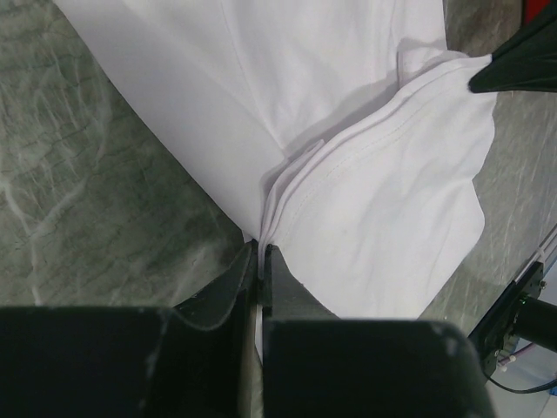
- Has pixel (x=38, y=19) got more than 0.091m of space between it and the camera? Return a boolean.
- True
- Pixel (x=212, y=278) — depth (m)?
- Roughly 0.193m
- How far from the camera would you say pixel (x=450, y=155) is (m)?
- Roughly 0.278m
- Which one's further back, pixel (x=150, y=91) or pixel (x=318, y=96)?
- Pixel (x=318, y=96)
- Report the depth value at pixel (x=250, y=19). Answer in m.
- Roughly 0.172m
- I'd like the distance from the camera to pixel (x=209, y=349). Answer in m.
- Roughly 0.047m
